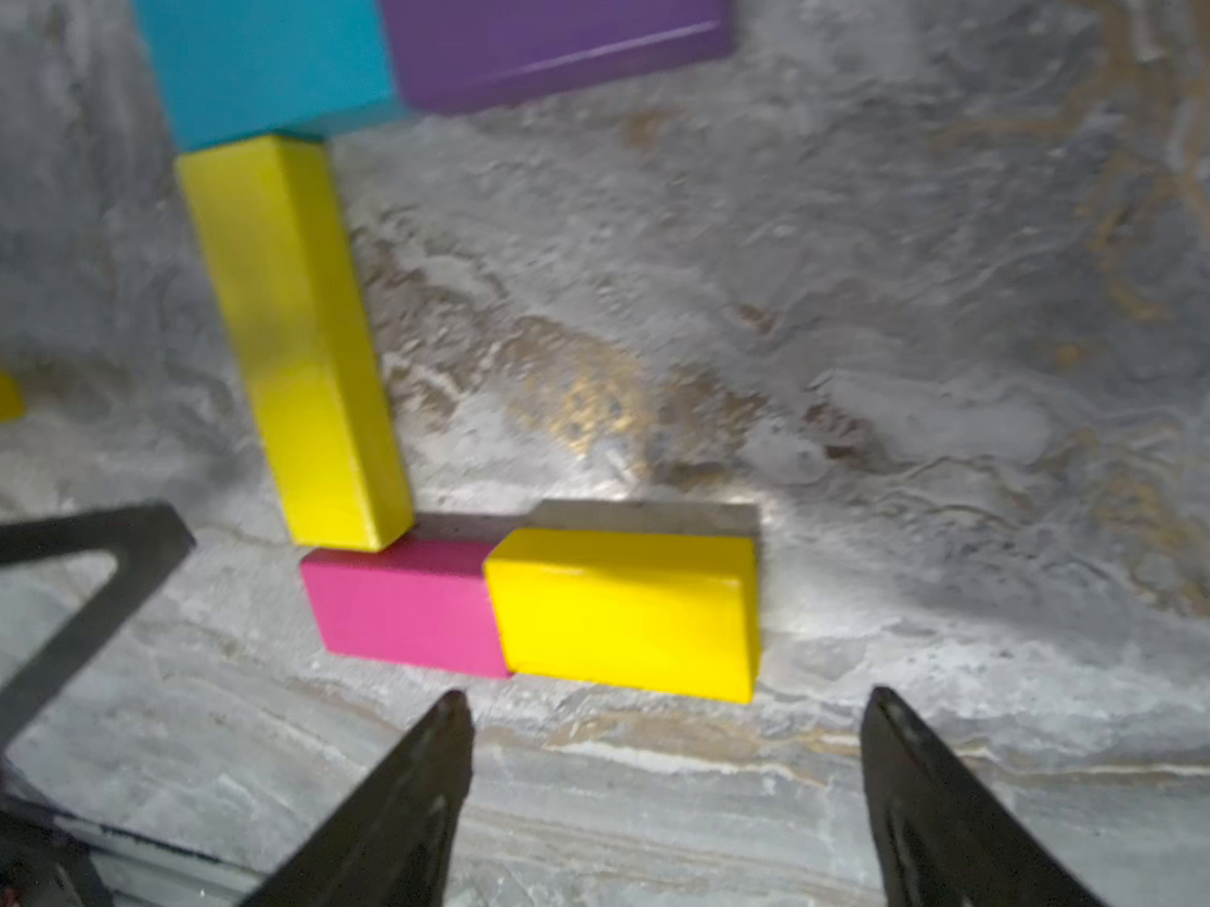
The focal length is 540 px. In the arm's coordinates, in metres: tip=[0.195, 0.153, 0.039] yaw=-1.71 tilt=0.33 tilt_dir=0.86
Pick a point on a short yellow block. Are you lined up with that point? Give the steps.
Short yellow block: at (625, 611)
Spot straight below the gripper: (703, 645)
Offset right in the picture: about -0.018 m
Offset up in the picture: about 0.005 m
Picture right, in the arm's axes = (cos(yaw), sin(yaw)) = (cos(-1.71), sin(-1.71)) = (-0.139, -0.990)
Picture up, in the arm's axes = (-sin(yaw), cos(yaw)) = (0.990, -0.139)
Move = offset right * picture right + offset up * picture up = -0.018 * (-0.139, -0.990) + 0.005 * (0.990, -0.139) = (0.007, 0.017) m
New position = tip + move = (0.195, 0.153) + (0.007, 0.017) = (0.202, 0.170) m
Length of the move = sqrt(0.007^2 + 0.017^2) = 0.018 m
Lined up (within 0.02 m)? 0.018 < 0.02, so yes
